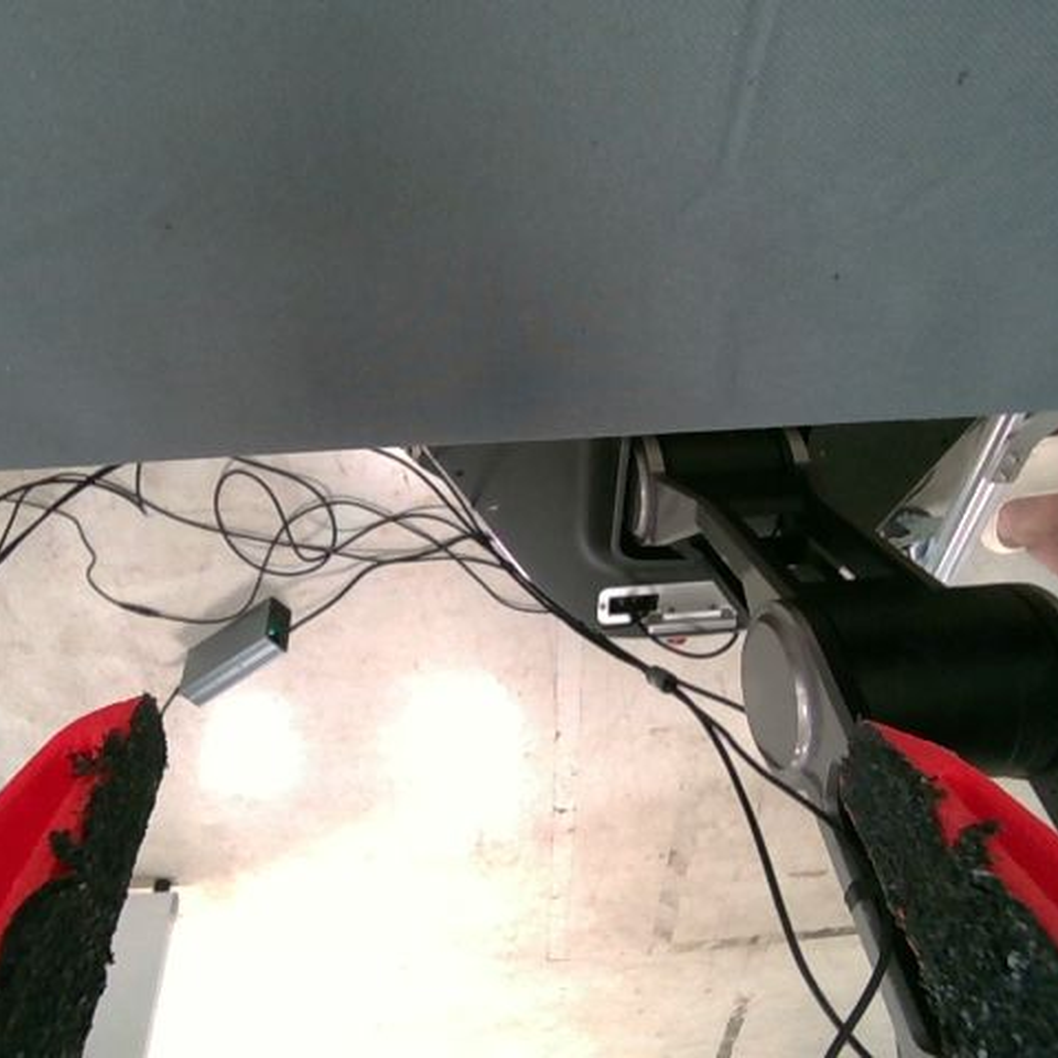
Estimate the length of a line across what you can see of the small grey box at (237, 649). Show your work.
Physical size ≈ 21.5 cm
Endpoints: (182, 686), (289, 616)
Apparent size = √((289 - 182)² + (686 - 616)²) = 128 px
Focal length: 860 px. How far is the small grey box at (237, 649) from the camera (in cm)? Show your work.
Distance = focal length × physical size / apparent size = 860 × 21.5 / 128 = 144.5 cm
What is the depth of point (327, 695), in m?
1.628
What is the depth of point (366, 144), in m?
0.184
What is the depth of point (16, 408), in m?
0.219
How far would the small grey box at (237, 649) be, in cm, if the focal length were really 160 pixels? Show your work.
Distance = focal length × physical size / apparent size = 160 × 21.5 / 128 = 26.9 cm
